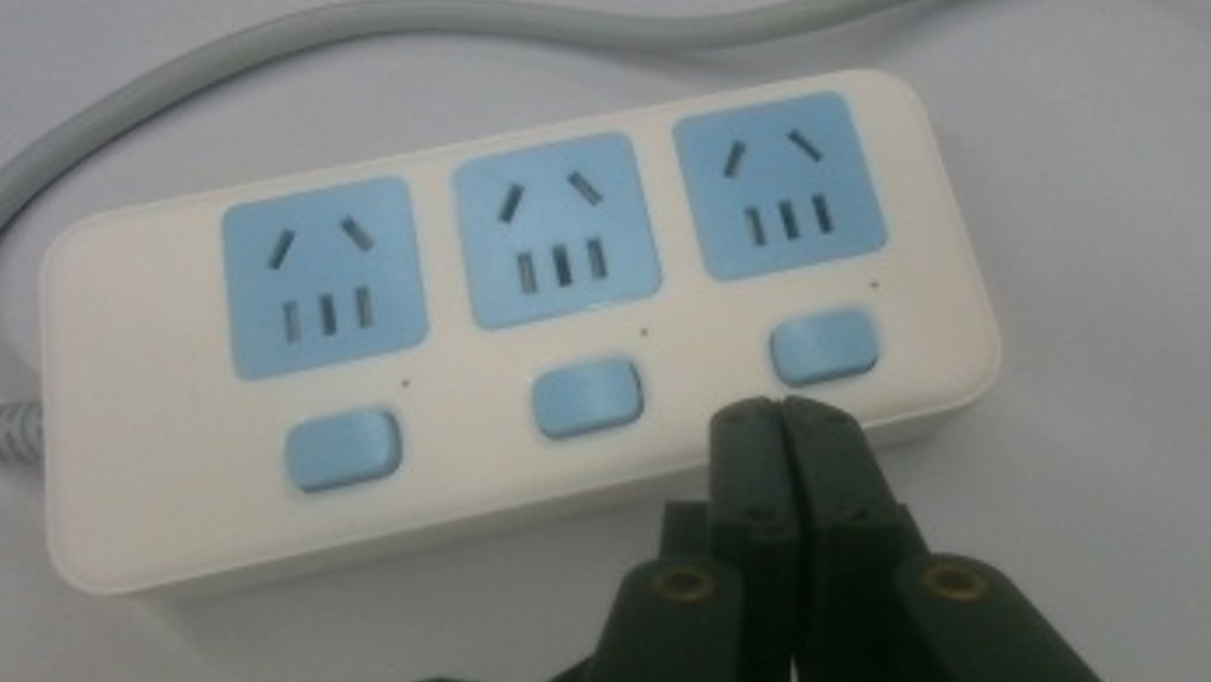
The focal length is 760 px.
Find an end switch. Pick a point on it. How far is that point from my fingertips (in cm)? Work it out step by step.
Where the fingertips would meet: at (769, 453), depth ~ 11.2 cm
End switch: at (824, 344), depth ~ 13.4 cm
Ahead = object depth - fingertip depth = 13.4 - 11.2 = 2.2 cm
Right of the fingertips ~ 1.1 cm
Down from the fingertips ~ -1.8 cm
Distance = sqrt(ahead**2 + right**2 + down**2) = sqrt(2.2**2 + 1.1**2 + (-1.8)**2) = 3.0 cm
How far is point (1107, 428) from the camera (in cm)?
16.3
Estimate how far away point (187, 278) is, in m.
0.134
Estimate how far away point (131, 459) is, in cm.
12.7
